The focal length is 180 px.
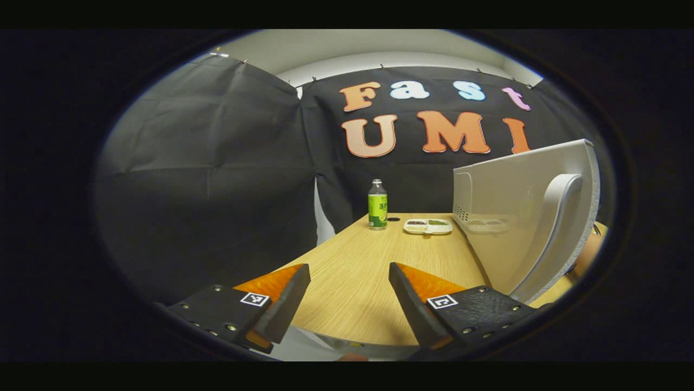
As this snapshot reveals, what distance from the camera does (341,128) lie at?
0.99m

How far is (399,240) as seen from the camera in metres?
0.45

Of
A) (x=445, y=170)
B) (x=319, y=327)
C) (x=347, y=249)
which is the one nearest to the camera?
(x=319, y=327)

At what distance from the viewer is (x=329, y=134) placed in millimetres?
1056

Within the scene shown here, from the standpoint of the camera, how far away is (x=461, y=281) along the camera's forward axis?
8.31 inches

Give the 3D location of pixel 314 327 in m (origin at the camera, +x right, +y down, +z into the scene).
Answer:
(-0.037, 0.174, 0.150)

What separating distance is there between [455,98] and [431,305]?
1124 mm

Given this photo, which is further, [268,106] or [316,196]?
[316,196]

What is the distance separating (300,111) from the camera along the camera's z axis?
1.10 m

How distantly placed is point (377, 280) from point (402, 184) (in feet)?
2.38

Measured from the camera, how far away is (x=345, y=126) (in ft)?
3.15

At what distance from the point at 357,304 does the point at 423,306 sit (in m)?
0.16

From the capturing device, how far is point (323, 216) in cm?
113.8

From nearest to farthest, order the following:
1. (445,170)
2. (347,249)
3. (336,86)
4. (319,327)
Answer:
(319,327)
(347,249)
(445,170)
(336,86)

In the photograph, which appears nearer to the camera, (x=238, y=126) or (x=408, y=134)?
(x=238, y=126)

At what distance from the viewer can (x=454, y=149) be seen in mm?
738

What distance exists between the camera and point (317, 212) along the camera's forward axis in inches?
44.20

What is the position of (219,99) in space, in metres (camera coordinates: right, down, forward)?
(-0.560, -0.501, 0.486)

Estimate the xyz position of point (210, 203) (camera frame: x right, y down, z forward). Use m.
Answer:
(-0.471, 0.018, 0.468)

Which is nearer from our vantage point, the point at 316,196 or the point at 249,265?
the point at 249,265

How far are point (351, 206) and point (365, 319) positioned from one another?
0.96 m

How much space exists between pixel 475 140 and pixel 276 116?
3.635 ft

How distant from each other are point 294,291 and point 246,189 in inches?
25.20
